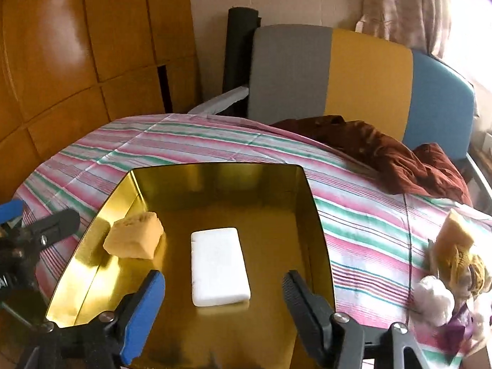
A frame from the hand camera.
Q1. To pick up the white smooth rectangular soap bar at (219, 266), how wide is it across? Tell me briefly.
A1. My estimate is 5.7 centimeters.

Q2. how far is the tan rough-topped soap block at (133, 235) from the shallow square gold metal tray at (313, 214) in real life
Tell me briefly.
A2. They're about 21.1 centimeters apart.

